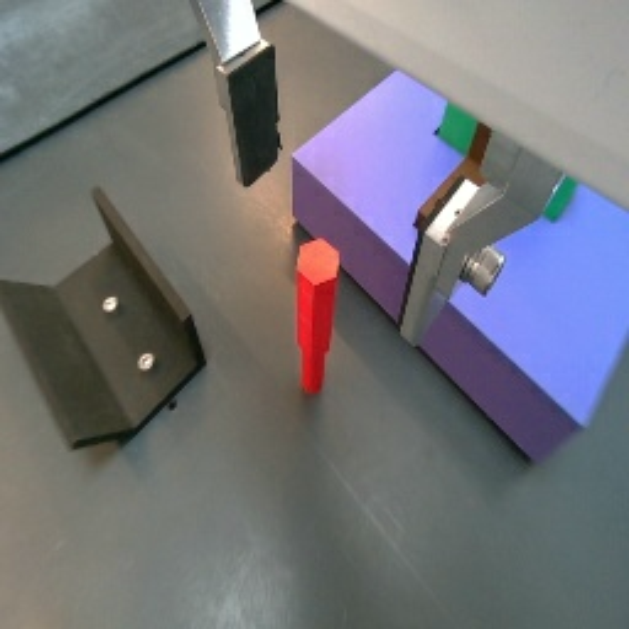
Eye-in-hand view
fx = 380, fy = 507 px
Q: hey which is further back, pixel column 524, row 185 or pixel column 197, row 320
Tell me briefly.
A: Pixel column 197, row 320, by depth.
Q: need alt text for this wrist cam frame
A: A robot gripper's open fingers above a gray table with a red hexagonal peg, a black bracket and a purple-blue block.
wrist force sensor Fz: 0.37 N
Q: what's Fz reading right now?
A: 0.37 N
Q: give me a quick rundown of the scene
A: The gripper's two fingers are open over a dark gray work surface. A red peg with a hexagonal top stands upright near the middle, with a black angled bracket to its left. A big purple-blue block sits on the right, partly hidden by the gripper, with some green pieces showing on top of it.
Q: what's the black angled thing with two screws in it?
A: A V-shaped bracket or cradle
